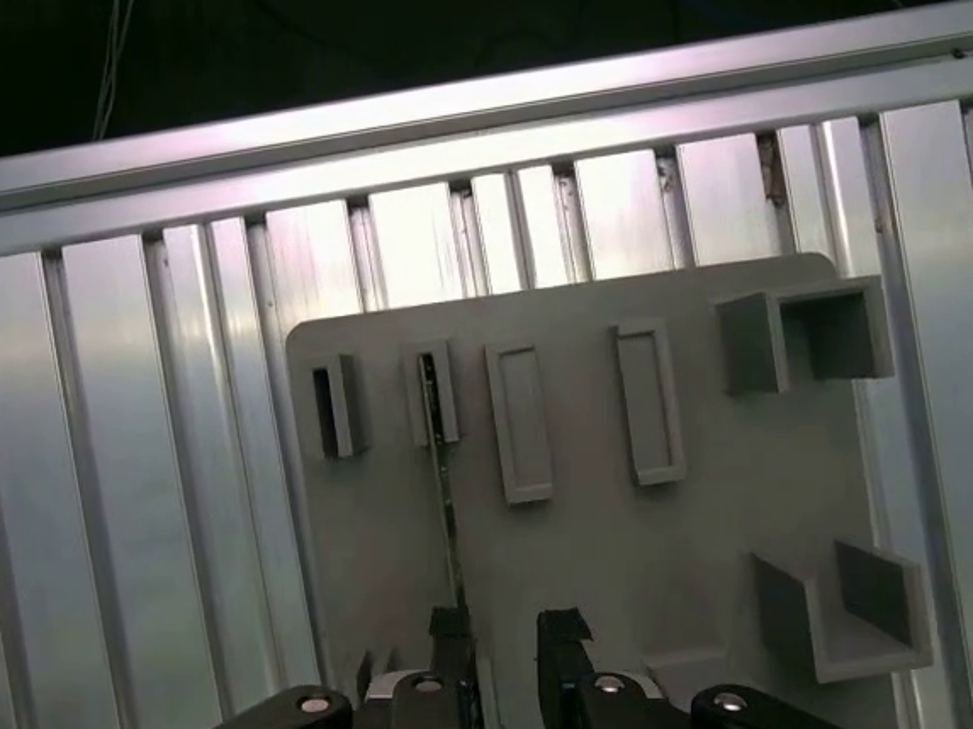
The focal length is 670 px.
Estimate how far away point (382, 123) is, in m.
0.26
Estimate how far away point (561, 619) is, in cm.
14.7
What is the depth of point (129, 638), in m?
0.26
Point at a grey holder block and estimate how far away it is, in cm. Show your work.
Pixel: (851, 621)
Edges: (759, 624), (925, 596)
Size in the image = √((925 - 759)² + (624 - 596)²) = 168 px
Actual size ≈ 5.4 cm
Depth = focal length · actual size / size in the image = 670 · 5.4 / 168 = 21.5 cm
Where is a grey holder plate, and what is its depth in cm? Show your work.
Pixel: (613, 498)
Edges: (313, 565), (866, 497)
Size in the image = √((866 - 313)² + (565 - 497)²) = 557 px
Actual size ≈ 20.7 cm
Depth = focal length · actual size / size in the image = 670 · 20.7 / 557 = 24.9 cm
